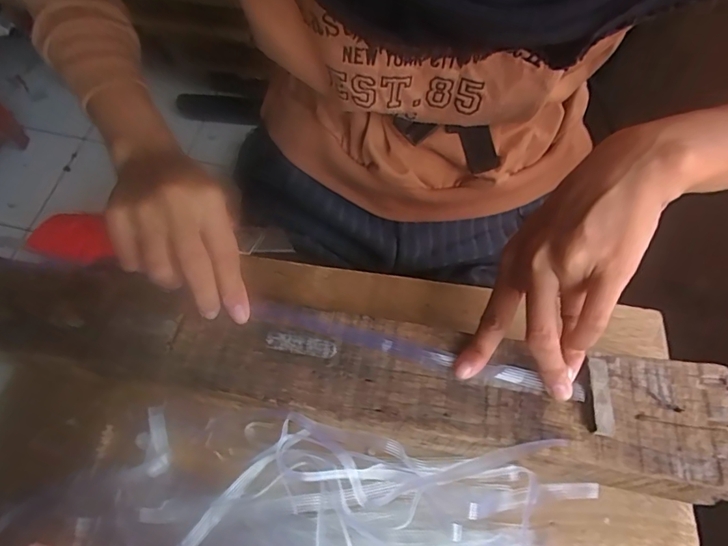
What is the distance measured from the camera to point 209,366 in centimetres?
27.1

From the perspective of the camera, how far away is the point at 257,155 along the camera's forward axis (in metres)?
0.460

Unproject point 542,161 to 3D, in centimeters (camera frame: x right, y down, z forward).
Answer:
(15.4, -9.8, 41.0)

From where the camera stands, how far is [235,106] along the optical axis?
100.4 cm

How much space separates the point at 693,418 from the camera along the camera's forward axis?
26.8 cm

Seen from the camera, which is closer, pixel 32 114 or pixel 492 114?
pixel 492 114

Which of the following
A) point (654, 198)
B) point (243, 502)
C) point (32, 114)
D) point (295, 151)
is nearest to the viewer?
point (654, 198)

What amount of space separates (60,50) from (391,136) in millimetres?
248

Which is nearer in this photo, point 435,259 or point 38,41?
point 38,41

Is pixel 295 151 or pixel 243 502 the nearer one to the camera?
pixel 243 502

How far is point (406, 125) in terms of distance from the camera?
1.191 ft

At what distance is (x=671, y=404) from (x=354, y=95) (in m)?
0.270

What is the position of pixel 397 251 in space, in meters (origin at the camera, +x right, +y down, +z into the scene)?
(0.030, -0.020, 0.425)

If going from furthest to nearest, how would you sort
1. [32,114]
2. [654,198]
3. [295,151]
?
[32,114], [295,151], [654,198]

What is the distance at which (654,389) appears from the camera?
27.6cm

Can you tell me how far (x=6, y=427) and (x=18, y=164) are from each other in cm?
110.6

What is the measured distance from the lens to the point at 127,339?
27.8 cm

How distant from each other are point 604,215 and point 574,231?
17 mm

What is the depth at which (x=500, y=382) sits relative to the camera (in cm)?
27.5

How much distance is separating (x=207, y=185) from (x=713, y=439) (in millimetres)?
322

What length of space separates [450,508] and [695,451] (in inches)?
5.40

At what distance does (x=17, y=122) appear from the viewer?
1114 mm

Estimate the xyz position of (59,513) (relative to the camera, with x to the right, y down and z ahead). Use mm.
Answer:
(-184, 145, 258)
